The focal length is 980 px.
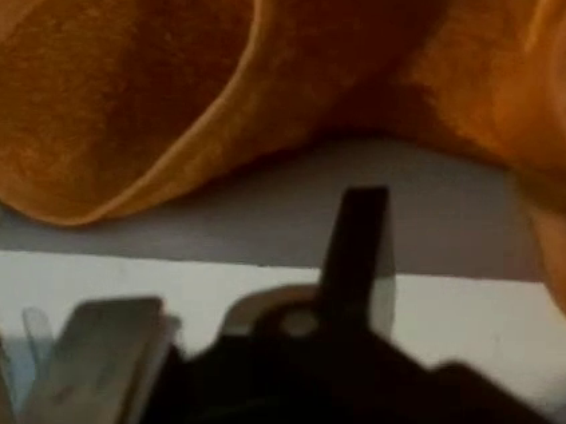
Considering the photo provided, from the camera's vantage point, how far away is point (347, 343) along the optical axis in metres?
0.12

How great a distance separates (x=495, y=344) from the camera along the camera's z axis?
0.22 meters

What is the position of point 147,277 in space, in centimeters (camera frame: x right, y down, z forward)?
(-3.1, 1.5, 25.2)

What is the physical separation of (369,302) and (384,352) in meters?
0.01

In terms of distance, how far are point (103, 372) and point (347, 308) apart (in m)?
0.03

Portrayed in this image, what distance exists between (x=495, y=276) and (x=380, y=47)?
0.07 meters

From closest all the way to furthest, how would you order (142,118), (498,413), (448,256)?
(498,413)
(448,256)
(142,118)

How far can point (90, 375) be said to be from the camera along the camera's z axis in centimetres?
11.2

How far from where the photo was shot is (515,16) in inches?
9.56

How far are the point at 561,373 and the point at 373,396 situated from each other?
0.12 m

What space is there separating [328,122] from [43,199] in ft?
0.24

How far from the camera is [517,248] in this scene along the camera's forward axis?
0.22m

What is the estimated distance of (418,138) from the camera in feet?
0.88

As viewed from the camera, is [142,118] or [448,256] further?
[142,118]

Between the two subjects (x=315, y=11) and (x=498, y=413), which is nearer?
(x=498, y=413)

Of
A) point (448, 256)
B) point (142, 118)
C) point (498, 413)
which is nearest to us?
point (498, 413)

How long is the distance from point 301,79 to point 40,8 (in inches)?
2.60

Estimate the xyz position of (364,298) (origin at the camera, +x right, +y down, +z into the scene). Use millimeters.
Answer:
(10, 11, 126)

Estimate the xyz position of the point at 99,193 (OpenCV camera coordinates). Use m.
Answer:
(-0.045, -0.005, 0.267)

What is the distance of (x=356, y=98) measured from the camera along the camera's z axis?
0.884 ft

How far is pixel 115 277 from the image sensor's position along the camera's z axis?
10.11 inches

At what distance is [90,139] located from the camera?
0.27 m
